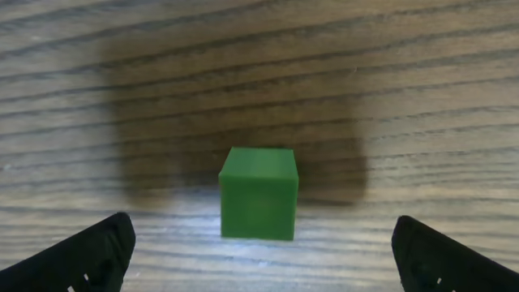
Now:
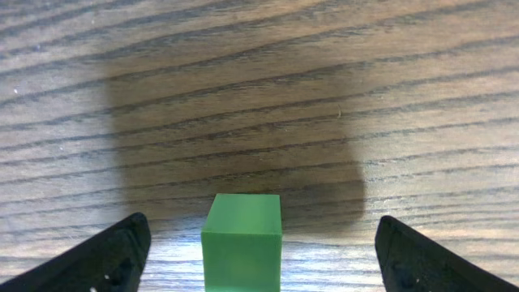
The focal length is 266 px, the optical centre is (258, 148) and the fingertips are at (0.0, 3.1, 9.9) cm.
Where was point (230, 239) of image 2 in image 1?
[248, 182]
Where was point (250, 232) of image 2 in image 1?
[268, 176]
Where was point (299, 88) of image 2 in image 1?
[318, 41]
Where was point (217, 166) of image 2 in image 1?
[232, 120]
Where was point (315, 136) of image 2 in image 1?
[331, 91]
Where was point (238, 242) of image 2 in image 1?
[255, 185]
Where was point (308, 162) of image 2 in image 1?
[323, 118]
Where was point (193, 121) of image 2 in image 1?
[209, 73]
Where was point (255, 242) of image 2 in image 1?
[271, 185]
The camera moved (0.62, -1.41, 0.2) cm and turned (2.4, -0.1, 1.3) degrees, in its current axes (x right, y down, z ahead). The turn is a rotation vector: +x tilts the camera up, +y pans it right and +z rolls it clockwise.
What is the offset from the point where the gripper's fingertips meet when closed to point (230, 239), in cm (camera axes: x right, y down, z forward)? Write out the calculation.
Same point in image 1: (248, 182)
Lens distortion: small
Corrected for the turn = (248, 182) rotated by (-2.4, 0.1, -1.3) degrees = (249, 194)
Shift in y = 194 - 239 = -45 px
Pixels from centre = 194 - 148 = 46 px
Depth = (focal length * move down - pixels from centre * move ahead) / shift = (266 * (-1.41) - 46 * 0.2) / (-45) = (-375.06 - 9.2) / (-45) = -384.26 / (-45) = 8.5 cm
Right of the camera = (x - centre x) * depth / focal length = (230 - 258) * 8.5 / 266 = -0.9 cm
Down from the camera = (y - centre y) * depth / focal length = (239 - 148) * 8.5 / 266 = 2.9 cm
From the fingertips = (right, down, depth) - fingertips = (-0.9, 2.9, 8.5) - (0.0, 3.1, 9.9) = (-0.9, -0.2, -1.4) cm
If I closed now, would that point be between the fingertips? yes
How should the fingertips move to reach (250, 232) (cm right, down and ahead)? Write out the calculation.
Same point in image 1: (268, 176)
Lens distortion: small
Corrected for the turn = (268, 176) rotated by (-2.4, 0.1, -1.3) degrees = (269, 187)
Shift in y = 187 - 232 = -45 px
Pixels from centre = 187 - 148 = 39 px
Depth = (focal length * move down - pixels from centre * move ahead) / shift = (266 * (-1.41) - 39 * 0.2) / (-45) = (-375.06 - 7.8) / (-45) = -382.86 / (-45) = 8.5 cm
Right of the camera = (x - centre x) * depth / focal length = (250 - 258) * 8.5 / 266 = -0.3 cm
Down from the camera = (y - centre y) * depth / focal length = (232 - 148) * 8.5 / 266 = 2.7 cm
From the fingertips = (right, down, depth) - fingertips = (-0.3, 2.7, 8.5) - (0.0, 3.1, 9.9) = (-0.3, -0.4, -1.4) cm
If I closed now, would that point be between the fingertips? maybe
